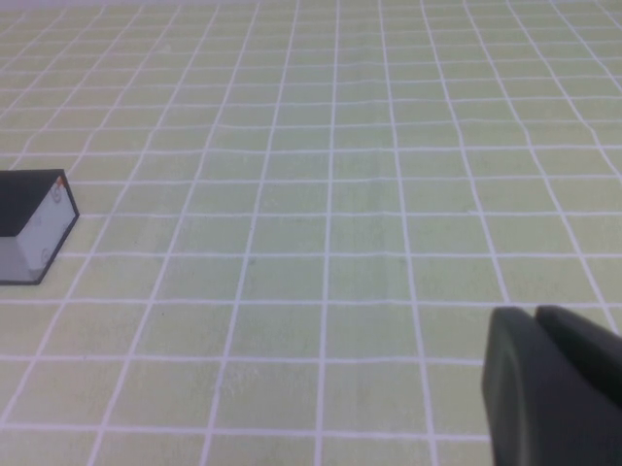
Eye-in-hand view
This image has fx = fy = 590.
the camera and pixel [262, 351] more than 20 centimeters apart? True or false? True.
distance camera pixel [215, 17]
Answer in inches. That's 25.8 inches.
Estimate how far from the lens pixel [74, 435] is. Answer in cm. Looks like 26.8 centimeters.
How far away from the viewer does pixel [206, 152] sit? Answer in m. Its depth is about 0.441 meters.
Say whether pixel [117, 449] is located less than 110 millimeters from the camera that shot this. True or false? False.
